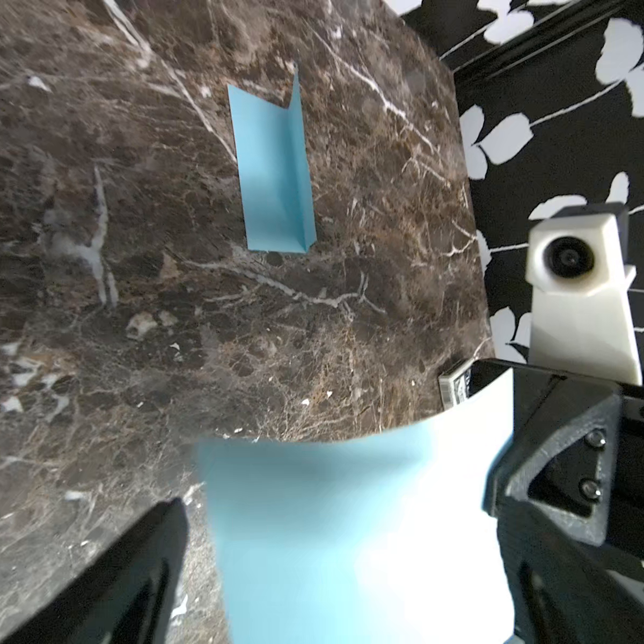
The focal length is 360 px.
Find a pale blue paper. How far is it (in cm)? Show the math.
Pixel: (269, 126)
Edge pixels: (265, 100), (283, 251)
Size in pixels = sqrt((283 - 265)^2 + (251 - 100)^2) = 152 px
Actual size: about 11.9 cm
Depth = focal length * actual size / size in pixels = 360 * 11.9 / 152 = 28.2 cm
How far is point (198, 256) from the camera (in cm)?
23.6
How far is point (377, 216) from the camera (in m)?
0.41
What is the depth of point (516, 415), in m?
0.15
